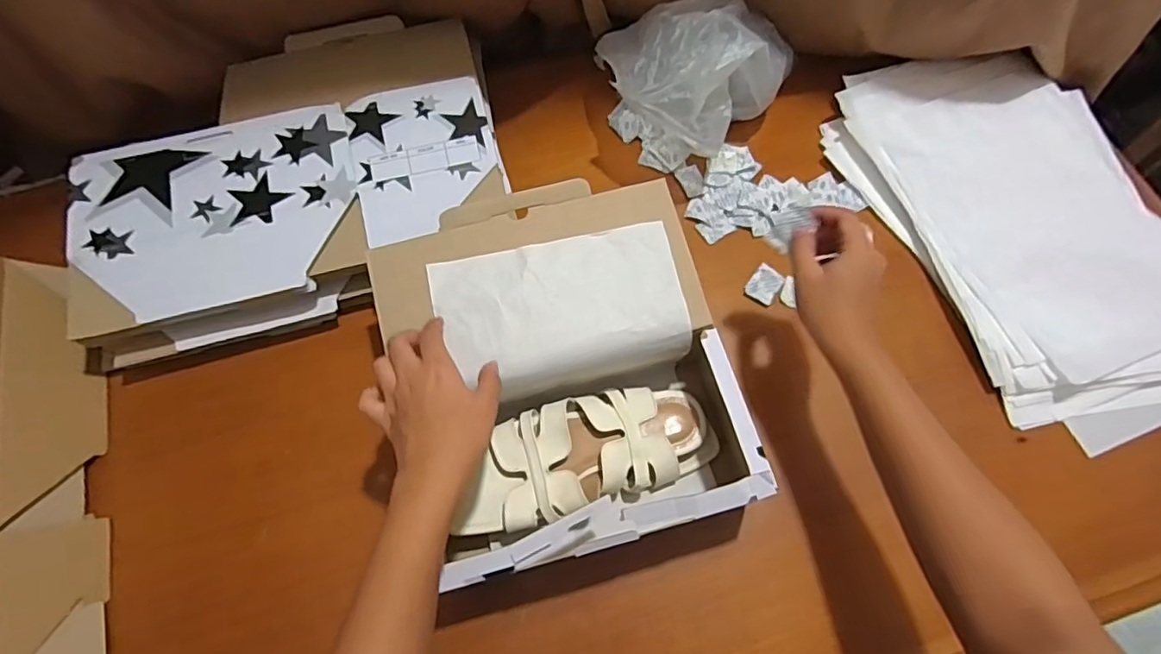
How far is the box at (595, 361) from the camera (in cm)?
52.6
